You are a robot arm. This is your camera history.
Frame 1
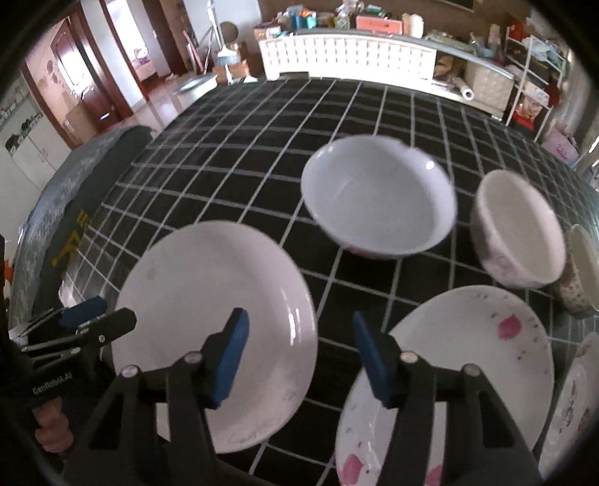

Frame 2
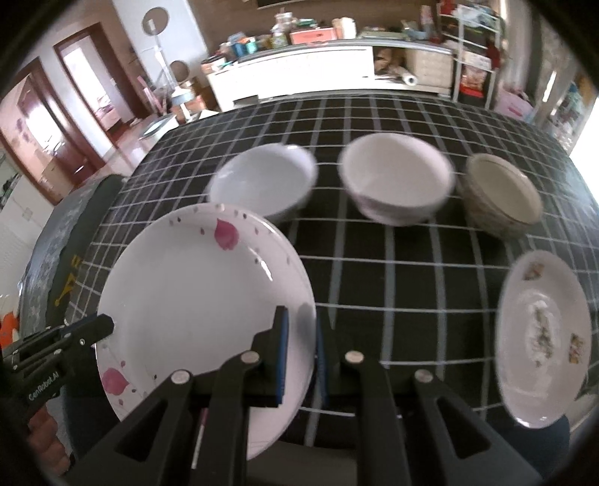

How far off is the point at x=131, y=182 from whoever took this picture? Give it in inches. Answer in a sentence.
The point at x=131, y=182 sits 16.5 inches from the camera.
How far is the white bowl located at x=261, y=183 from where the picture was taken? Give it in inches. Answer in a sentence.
Looking through the camera, the white bowl located at x=261, y=183 is about 10.1 inches away.
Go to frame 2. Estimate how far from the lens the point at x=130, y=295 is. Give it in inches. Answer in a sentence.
In camera coordinates, the point at x=130, y=295 has a depth of 6.1 inches.
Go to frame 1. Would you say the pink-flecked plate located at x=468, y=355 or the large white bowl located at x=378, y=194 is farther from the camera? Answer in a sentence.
In terms of distance to the camera, between the pink-flecked plate located at x=468, y=355 and the large white bowl located at x=378, y=194 the larger belongs to the large white bowl.
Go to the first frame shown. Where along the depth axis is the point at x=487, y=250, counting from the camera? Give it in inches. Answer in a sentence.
By my estimate, the point at x=487, y=250 is 5.2 inches from the camera.
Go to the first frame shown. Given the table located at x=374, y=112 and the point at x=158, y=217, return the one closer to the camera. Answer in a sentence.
Looking at the table located at x=374, y=112 and the point at x=158, y=217, what sits nearer the lens is the point at x=158, y=217.
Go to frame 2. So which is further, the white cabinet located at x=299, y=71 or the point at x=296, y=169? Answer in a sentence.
Depth comparison of the white cabinet located at x=299, y=71 and the point at x=296, y=169: the farther is the white cabinet located at x=299, y=71.
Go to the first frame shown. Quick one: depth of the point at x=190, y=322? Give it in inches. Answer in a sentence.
The estimated depth of the point at x=190, y=322 from the camera is 6.5 inches.
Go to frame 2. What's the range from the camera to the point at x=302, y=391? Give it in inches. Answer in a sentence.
The range from the camera to the point at x=302, y=391 is 3.9 inches.
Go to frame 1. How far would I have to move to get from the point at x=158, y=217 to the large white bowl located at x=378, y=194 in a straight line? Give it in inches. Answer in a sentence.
Going straight from the point at x=158, y=217 to the large white bowl located at x=378, y=194 covers 9.8 inches.
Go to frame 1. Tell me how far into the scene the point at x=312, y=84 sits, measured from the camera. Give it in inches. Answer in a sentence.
The point at x=312, y=84 has a depth from the camera of 14.0 inches.
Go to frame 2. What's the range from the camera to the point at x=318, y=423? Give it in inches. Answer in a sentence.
The scene depth at the point at x=318, y=423 is 5.8 inches.
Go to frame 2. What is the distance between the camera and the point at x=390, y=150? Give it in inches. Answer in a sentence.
The depth of the point at x=390, y=150 is 8.8 inches.
